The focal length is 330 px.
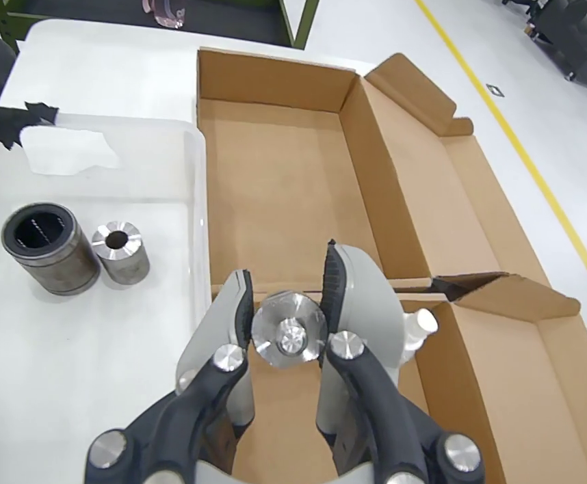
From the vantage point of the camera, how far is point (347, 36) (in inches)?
76.53

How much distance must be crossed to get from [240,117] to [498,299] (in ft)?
1.265

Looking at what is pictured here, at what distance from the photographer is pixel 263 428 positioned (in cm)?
26.8

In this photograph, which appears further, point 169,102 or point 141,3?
point 141,3

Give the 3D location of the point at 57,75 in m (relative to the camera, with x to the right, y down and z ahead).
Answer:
(-0.308, -0.217, 0.433)

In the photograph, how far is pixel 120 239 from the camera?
286mm

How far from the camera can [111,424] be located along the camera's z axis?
0.249 meters

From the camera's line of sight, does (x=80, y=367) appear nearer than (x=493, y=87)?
Yes

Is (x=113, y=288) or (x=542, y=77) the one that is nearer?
(x=113, y=288)

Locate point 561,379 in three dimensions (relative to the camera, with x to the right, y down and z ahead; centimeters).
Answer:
(33.1, 16.8, 36.7)

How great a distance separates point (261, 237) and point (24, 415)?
0.258 metres

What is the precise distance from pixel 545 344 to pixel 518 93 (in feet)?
8.302

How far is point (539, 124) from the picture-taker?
6.900 ft

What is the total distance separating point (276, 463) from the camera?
256mm

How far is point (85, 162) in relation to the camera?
1.011ft

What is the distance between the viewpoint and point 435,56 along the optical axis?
215.1 centimetres

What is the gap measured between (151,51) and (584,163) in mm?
2613
